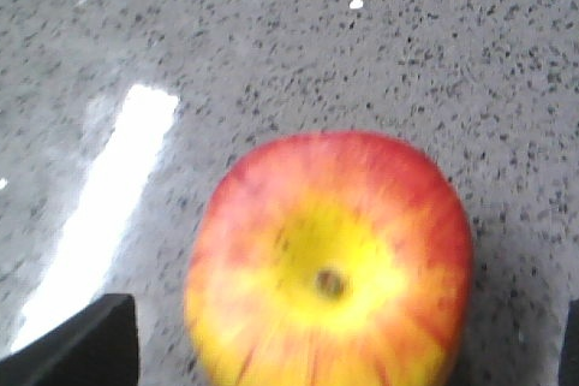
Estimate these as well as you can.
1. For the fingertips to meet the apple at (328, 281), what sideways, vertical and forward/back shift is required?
left 0.2 in, up 0.4 in, forward 0.2 in
